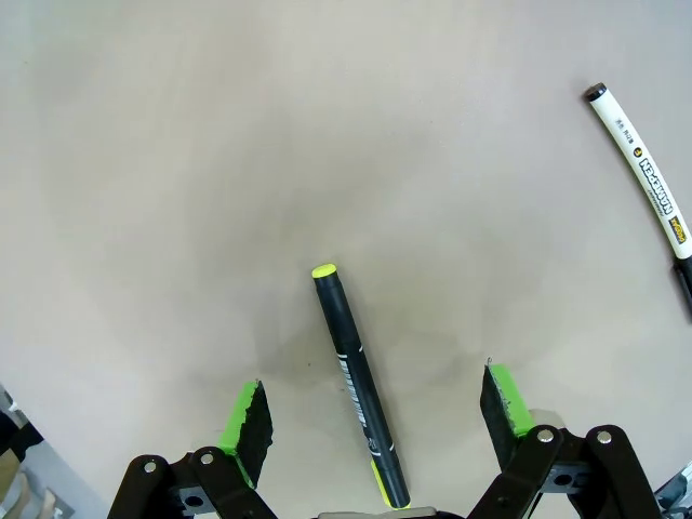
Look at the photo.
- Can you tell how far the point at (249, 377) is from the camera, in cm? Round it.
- About 16 centimetres
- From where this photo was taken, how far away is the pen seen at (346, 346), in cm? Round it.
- About 15 centimetres
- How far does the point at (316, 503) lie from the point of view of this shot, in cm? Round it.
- About 18 centimetres
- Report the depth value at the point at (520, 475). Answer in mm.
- About 78 millimetres
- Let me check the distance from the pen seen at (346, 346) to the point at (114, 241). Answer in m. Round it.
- About 0.11 metres
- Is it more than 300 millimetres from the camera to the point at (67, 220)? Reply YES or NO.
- NO
